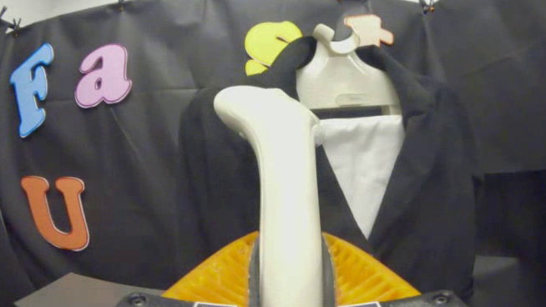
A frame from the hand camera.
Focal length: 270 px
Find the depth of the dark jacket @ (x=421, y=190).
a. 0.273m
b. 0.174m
a. 0.273m
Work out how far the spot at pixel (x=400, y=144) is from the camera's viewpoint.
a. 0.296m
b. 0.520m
a. 0.296m
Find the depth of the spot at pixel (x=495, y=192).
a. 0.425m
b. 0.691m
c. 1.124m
b. 0.691m
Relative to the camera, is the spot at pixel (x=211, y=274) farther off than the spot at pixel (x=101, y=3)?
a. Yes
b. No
b. No
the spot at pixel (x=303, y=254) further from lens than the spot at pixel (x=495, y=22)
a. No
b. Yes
a. No
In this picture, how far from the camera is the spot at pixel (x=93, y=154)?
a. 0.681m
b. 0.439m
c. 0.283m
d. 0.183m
a. 0.681m
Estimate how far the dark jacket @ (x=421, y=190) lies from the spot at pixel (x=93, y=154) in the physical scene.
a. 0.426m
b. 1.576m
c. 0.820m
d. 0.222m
c. 0.820m
